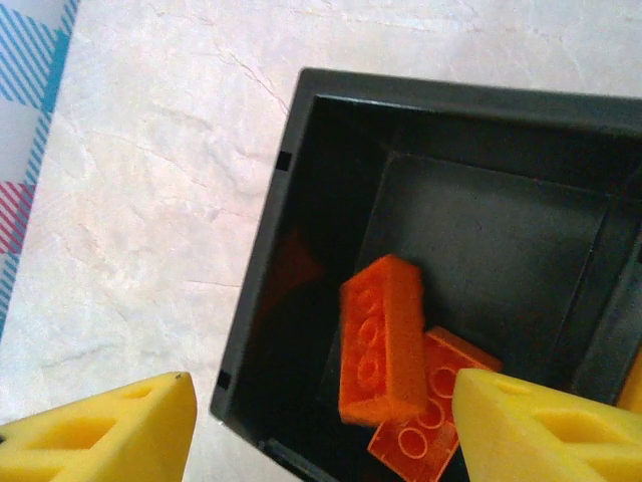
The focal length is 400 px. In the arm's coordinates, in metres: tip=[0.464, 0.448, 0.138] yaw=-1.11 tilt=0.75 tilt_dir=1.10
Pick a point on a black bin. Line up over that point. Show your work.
Black bin: pixel (301, 100)
Going straight down, the gripper lands at: (412, 348)
Offset right in the picture ≈ -0.026 m
Offset up in the picture ≈ 0.092 m
Picture right, in the arm's axes = (cos(yaw), sin(yaw)) = (cos(-1.11), sin(-1.11)) = (0.445, -0.896)
Picture up, in the arm's axes = (-sin(yaw), cos(yaw)) = (0.896, 0.445)
Move = offset right × picture right + offset up × picture up = -0.026 × (0.445, -0.896) + 0.092 × (0.896, 0.445) = (0.071, 0.064) m
New position = tip + move = (0.464, 0.448) + (0.071, 0.064) = (0.535, 0.512) m
Distance to move = √(0.071² + 0.064²) = 0.096 m
Lined up before moving (within 0.02 m)? 0.096 ≥ 0.02, so no
